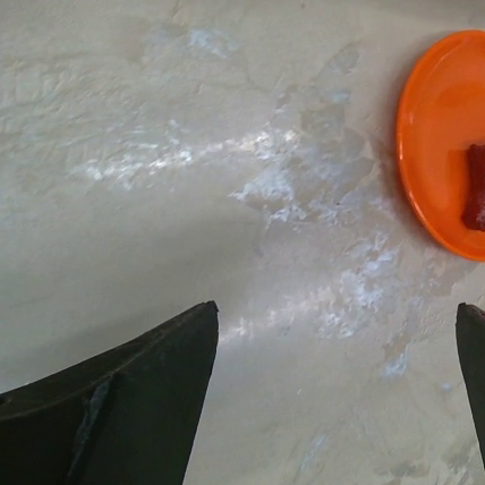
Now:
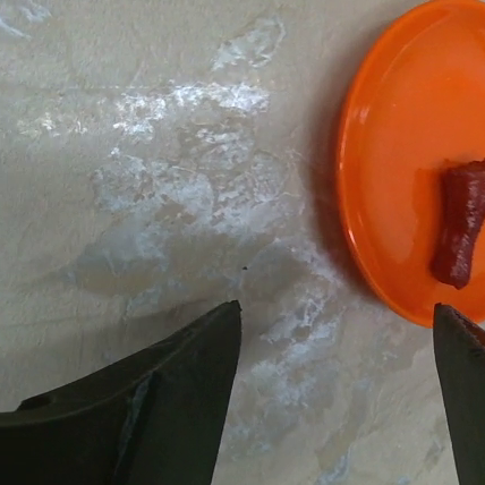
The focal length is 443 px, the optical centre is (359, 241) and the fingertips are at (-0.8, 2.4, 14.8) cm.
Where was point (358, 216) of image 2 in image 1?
[412, 178]
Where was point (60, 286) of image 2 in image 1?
[236, 201]
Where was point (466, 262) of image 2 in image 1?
out of view
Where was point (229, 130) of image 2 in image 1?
[329, 115]
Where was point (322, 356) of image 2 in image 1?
[387, 274]
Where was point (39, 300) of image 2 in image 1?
[225, 208]
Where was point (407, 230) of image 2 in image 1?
[445, 190]
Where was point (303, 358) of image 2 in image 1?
[374, 273]
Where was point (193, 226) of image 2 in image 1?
[307, 173]
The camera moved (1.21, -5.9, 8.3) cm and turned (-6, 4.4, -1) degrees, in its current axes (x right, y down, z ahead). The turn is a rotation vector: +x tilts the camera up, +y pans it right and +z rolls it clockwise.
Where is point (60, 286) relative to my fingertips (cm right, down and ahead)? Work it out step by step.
In image 1: (236, 201)
Lens distortion: small
Without the rotation = (236, 201) rotated by (6, -4.4, 1) degrees = (197, 149)
Disparity in x = 197 - 60 = 137 px
Pixels from centre = 197 - 359 = -162 px
Depth = (focal length * move right - pixels from centre * move ahead) / disparity = (443 * 1.21 - (-162) * 8.3) / 137 = (536.03 - (-1344.6)) / 137 = 1880.63 / 137 = 13.7 cm
Right of the camera ≈ -9.4 cm
Down from the camera ≈ 1.4 cm
From the fingertips = (right, down, depth) - fingertips = (-9.4, 1.4, 13.7) - (-0.8, 2.4, 14.8) = (-8.6, -1.0, -1.1) cm
Is that point where the fingertips would close? no
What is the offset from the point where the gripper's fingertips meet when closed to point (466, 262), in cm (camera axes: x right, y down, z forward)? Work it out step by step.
In image 1: out of view, so can't triangulate
Depth by eye ≈ 20.9 cm
Right of the camera = (x - centre x) * depth / focal length = (466 - 359) * 20.9 / 443 = 5.0 cm
Down from the camera = (y - centre y) * depth / focal length = (262 - 241) * 20.9 / 443 = 1.0 cm
From the fingertips = (right, down, depth) - fingertips = (5.0, 1.0, 20.9) - (-0.8, 2.4, 14.8) = (5.8, -1.4, 6.1) cm
Is that point where the fingertips would close? no
